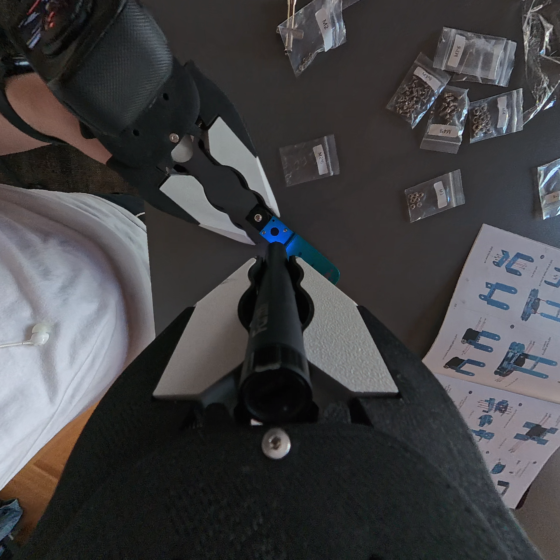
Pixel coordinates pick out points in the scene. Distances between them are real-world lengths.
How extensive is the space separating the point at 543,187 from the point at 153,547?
43.9cm

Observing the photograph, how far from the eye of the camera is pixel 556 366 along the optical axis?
324 millimetres

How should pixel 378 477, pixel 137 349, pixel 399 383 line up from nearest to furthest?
pixel 378 477 < pixel 399 383 < pixel 137 349

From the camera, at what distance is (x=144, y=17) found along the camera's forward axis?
78 millimetres

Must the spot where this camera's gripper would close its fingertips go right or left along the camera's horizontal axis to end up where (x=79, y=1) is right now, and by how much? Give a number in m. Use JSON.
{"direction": "left", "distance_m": 0.059}

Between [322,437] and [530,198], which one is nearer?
[322,437]

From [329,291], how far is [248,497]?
7.5cm

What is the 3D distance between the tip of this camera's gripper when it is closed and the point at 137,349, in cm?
26.5

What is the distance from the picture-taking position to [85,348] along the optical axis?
0.764ft

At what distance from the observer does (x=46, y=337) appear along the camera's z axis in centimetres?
20.7

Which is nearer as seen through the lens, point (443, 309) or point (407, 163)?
point (407, 163)

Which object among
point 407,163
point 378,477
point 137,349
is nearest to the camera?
point 378,477

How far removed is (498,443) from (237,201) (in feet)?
1.753

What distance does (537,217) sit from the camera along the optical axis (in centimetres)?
28.9

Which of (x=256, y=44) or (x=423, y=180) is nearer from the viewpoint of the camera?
(x=256, y=44)

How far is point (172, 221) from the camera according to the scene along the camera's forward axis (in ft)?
0.889

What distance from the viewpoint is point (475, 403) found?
34.9 centimetres

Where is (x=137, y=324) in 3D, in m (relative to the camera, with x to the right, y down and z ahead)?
(-0.182, 0.057, 0.301)

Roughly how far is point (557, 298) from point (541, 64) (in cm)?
27.6

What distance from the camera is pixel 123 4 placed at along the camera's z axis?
73mm

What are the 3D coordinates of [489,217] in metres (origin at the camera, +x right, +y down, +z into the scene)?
(0.256, -0.076, 0.287)

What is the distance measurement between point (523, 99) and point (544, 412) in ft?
1.420

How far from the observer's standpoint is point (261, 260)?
0.129 meters

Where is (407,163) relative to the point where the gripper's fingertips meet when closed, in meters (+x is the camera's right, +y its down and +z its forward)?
(0.147, -0.120, 0.115)

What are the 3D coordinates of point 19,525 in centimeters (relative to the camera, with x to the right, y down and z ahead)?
(-197.2, 185.9, 177.8)

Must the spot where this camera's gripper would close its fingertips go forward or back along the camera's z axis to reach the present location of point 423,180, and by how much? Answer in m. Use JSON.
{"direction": "forward", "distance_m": 0.120}

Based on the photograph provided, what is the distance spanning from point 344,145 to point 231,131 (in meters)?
0.140
